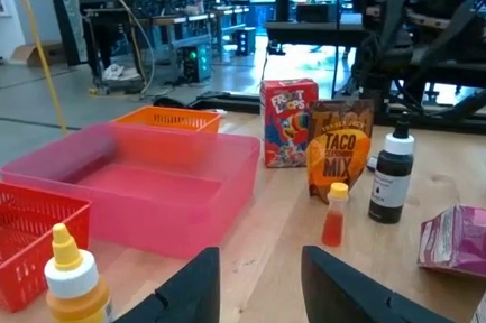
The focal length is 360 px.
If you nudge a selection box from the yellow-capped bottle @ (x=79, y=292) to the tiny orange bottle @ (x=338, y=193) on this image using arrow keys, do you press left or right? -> right
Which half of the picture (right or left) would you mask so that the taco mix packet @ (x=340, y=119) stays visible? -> left
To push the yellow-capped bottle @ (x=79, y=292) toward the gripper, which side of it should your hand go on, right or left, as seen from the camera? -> left
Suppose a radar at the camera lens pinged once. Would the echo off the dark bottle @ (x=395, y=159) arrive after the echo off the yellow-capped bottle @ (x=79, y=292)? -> yes
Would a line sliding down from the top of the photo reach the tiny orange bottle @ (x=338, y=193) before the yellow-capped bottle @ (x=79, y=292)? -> yes
